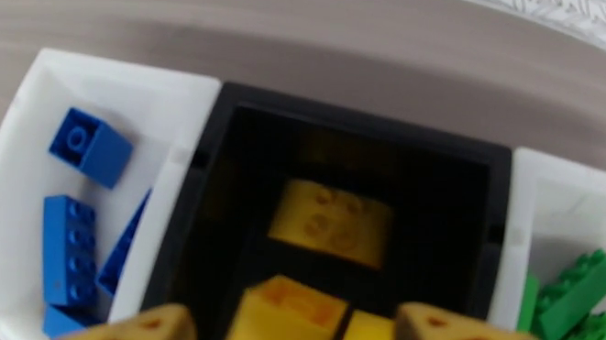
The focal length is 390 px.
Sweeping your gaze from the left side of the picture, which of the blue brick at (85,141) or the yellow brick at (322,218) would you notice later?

The yellow brick

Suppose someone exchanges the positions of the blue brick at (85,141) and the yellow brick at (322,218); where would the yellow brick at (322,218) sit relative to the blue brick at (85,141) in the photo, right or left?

Left

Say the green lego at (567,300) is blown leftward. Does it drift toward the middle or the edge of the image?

The middle

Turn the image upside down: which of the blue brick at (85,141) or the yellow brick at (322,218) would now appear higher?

The yellow brick

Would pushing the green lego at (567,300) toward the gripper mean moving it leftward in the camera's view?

Yes

